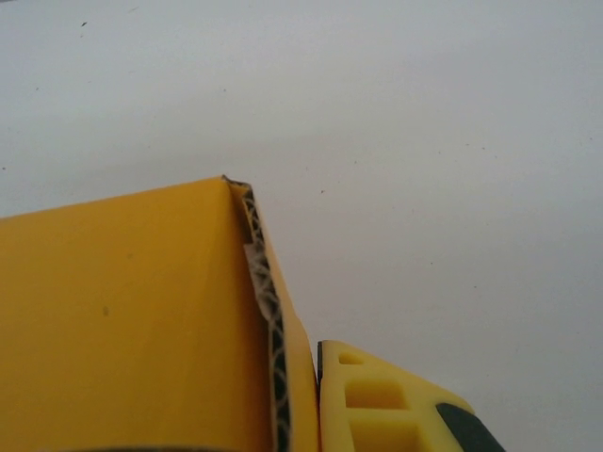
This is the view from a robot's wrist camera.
the point at <165, 121> range from camera (centimeters): 25
the point at <512, 311> range from camera (centimeters): 17
the point at <408, 351> range from camera (centimeters): 17
the point at <255, 64> range from camera (centimeters): 26
the point at <423, 213> range from camera (centimeters): 20
the point at <420, 103> range from camera (centimeters): 23
the point at <261, 181> depth (from camera) (centimeters): 22
the point at <512, 311> → the point at <165, 121> length (centimeters): 24
